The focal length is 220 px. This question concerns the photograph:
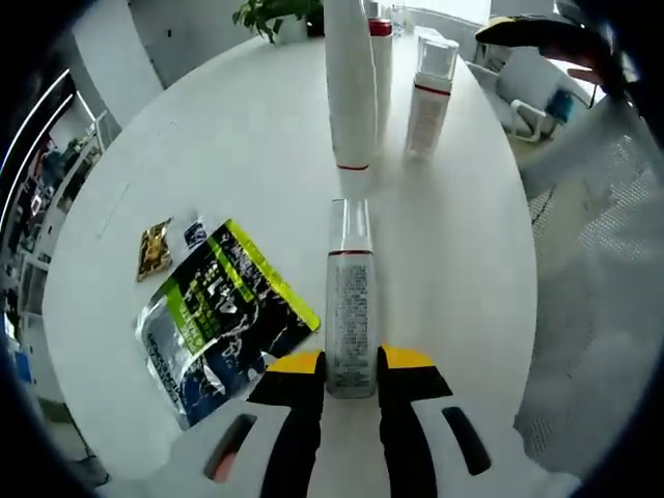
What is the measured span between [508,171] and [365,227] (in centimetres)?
20.2

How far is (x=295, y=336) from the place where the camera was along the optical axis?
0.444 feet

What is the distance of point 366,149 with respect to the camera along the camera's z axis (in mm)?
139

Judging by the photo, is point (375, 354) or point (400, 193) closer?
point (375, 354)

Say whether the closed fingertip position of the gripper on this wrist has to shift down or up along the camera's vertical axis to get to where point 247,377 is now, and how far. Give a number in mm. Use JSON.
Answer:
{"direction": "down", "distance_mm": 38}

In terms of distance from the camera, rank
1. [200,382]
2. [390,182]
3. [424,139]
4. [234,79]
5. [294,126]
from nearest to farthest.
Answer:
[200,382] < [424,139] < [390,182] < [294,126] < [234,79]

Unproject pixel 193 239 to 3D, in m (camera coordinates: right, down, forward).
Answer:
(-0.134, -0.009, 0.175)

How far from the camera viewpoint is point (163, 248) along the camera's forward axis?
0.572ft

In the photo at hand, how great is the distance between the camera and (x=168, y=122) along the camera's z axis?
0.326 meters

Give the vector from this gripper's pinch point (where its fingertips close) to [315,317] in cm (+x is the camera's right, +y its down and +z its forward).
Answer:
(-1.1, -0.5, 1.6)

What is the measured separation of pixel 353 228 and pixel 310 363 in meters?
0.080

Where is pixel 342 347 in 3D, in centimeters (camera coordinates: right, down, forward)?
(0.3, 4.8, 9.9)

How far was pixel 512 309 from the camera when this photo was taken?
12.6cm

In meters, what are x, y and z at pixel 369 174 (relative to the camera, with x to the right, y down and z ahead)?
(0.030, -0.067, 0.188)

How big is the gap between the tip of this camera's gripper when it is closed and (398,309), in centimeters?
4.7

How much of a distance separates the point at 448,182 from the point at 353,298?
5.82 inches

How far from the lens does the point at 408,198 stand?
0.174 metres

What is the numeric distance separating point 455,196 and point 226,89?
0.491 meters

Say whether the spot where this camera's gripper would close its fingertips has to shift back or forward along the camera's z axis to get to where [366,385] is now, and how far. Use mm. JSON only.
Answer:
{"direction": "back", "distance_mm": 34}

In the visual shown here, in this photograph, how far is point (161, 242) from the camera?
0.178m

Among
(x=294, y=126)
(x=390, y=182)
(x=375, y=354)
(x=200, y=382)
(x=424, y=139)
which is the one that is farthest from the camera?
(x=294, y=126)

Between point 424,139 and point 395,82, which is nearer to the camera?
point 424,139

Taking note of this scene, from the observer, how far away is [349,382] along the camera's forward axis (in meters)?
0.092

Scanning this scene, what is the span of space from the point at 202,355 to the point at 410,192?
0.214 m

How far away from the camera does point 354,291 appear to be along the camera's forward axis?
0.111 metres

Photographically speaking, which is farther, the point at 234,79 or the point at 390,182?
the point at 234,79

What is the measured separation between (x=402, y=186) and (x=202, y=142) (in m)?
0.277
